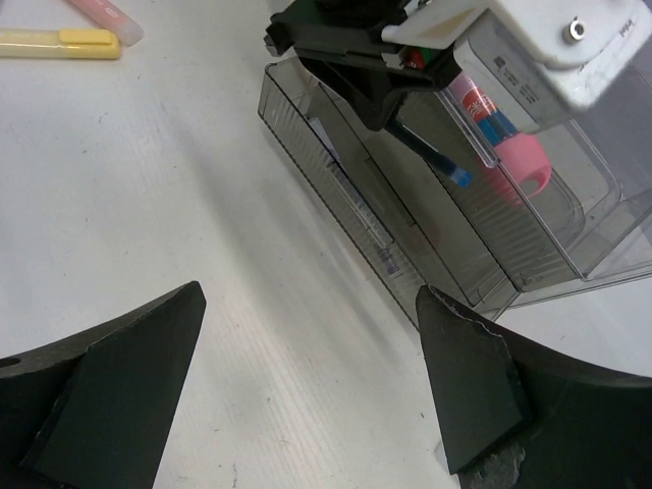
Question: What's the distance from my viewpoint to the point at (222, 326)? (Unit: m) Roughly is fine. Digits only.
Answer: 0.32

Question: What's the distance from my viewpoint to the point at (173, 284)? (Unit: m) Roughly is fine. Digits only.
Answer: 0.32

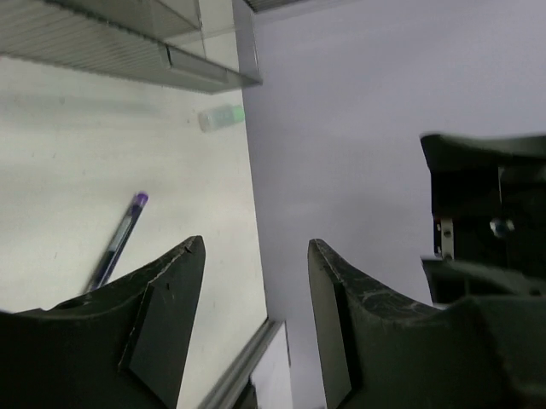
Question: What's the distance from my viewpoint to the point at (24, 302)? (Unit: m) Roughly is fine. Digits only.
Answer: 0.18

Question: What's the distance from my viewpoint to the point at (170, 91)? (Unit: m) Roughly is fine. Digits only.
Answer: 0.35

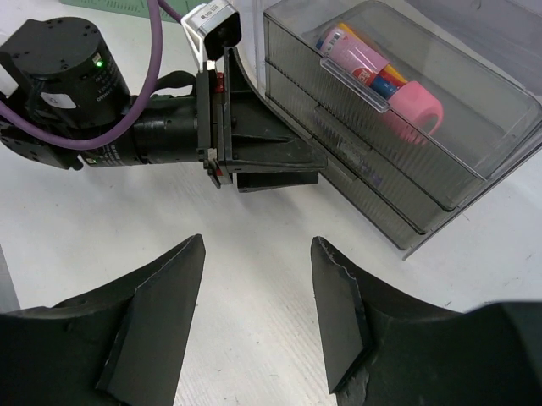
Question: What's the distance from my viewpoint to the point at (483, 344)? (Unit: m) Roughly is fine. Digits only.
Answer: 0.04

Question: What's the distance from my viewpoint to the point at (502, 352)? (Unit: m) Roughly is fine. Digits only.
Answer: 0.03

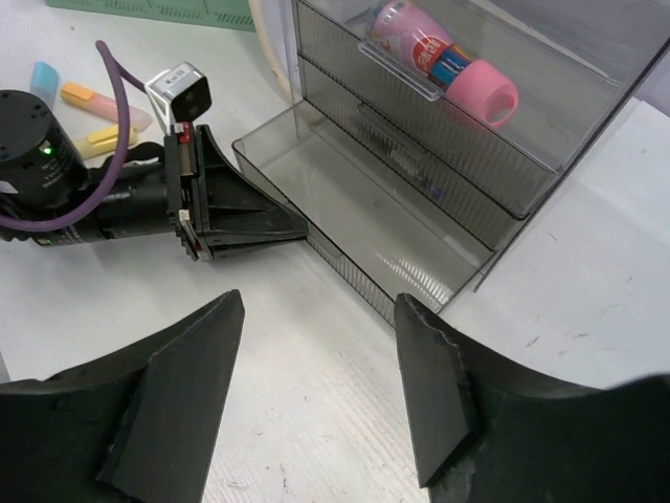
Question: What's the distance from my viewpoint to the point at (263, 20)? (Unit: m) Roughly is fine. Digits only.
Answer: 0.45

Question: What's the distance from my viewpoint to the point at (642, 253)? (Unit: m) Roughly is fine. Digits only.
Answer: 0.38

